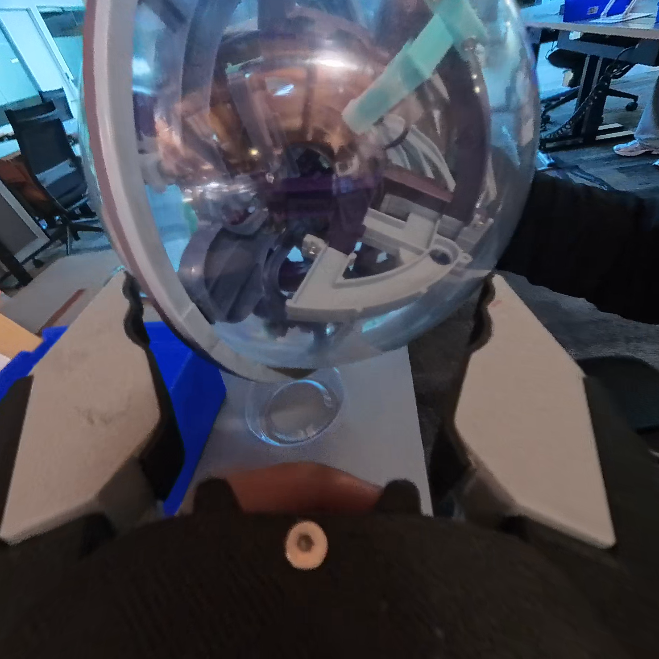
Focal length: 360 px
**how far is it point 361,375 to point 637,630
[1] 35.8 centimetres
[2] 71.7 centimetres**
[1] 35.8 centimetres

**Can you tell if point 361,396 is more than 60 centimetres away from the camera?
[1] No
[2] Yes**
[1] No

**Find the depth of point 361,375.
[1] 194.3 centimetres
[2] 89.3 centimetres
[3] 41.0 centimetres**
[3] 41.0 centimetres

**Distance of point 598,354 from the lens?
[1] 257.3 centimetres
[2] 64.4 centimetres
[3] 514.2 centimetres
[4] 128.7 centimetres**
[4] 128.7 centimetres

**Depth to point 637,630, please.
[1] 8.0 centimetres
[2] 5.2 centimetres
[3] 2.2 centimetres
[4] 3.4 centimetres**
[2] 5.2 centimetres

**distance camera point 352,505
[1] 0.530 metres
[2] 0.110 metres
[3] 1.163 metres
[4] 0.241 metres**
[2] 0.110 metres

